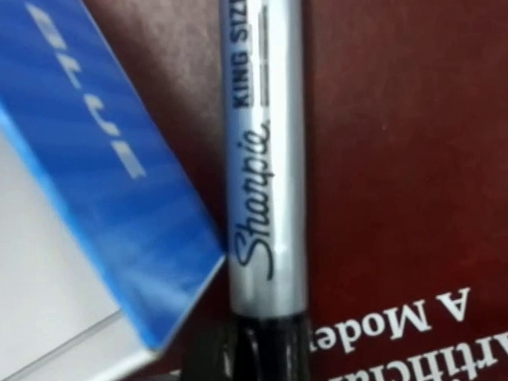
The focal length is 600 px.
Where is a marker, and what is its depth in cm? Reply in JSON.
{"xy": [266, 151], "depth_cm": 15.4}
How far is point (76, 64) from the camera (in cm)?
12.7
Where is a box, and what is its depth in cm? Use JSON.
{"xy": [83, 135], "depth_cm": 10.7}
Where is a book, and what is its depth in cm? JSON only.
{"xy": [436, 161], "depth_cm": 16.6}
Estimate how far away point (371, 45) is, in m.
0.161
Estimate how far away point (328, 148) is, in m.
0.167
